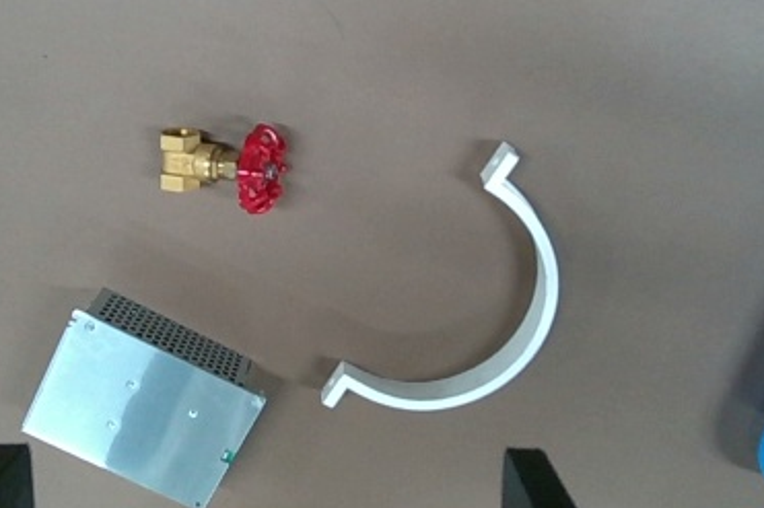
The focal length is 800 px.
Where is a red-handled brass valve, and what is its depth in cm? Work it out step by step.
Pixel: (194, 161)
Opposite edges: (161, 168), (287, 168)
Span in the image = 287 - 161 = 126 px
Actual span ≈ 7.4 cm
Depth = focal length * actual span / span in the image = 800 * 7.4 / 126 = 47.0 cm
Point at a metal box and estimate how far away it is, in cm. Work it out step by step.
Pixel: (143, 397)
Opposite edges: (53, 355), (242, 442)
Span in the image = sqrt((242 - 53)^2 + (442 - 355)^2) = 208 px
Actual span ≈ 12.9 cm
Depth = focal length * actual span / span in the image = 800 * 12.9 / 208 = 49.6 cm
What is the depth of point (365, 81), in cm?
47.0
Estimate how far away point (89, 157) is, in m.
0.493
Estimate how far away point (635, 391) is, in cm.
52.2
